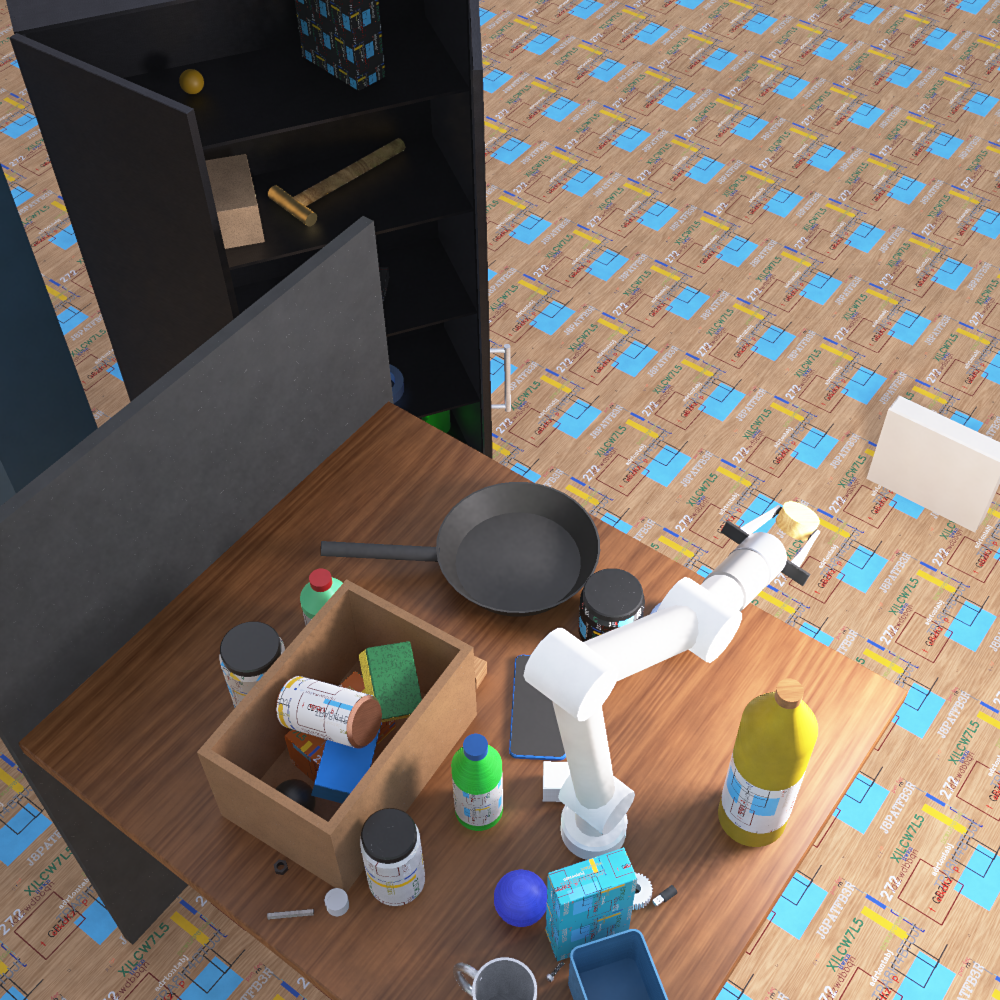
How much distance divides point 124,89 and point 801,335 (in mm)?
1956

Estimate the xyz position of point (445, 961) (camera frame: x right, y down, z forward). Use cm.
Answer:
(-6.6, 55.6, 159.7)

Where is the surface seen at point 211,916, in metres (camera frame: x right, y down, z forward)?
(-0.517, 0.746, 2.373)

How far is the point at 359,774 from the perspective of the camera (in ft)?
5.382

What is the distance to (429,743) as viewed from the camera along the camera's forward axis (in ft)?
5.533

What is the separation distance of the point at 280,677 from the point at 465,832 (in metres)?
0.310

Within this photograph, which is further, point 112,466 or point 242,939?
point 242,939

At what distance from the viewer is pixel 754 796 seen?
1585 mm

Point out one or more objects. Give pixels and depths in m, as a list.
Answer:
- sponge (391, 679): 1.664 m
- mug (498, 980): 1.530 m

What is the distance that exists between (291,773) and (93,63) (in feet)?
4.103

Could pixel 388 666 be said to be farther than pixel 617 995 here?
Yes

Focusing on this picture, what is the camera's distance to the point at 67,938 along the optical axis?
2.351 m

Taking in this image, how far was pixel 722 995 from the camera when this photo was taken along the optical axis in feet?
7.461

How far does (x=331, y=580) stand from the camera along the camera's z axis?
1783mm

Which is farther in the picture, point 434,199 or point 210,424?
point 434,199

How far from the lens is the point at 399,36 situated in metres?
2.321

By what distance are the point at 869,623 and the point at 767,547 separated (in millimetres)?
1312

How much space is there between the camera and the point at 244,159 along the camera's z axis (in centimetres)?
238.3
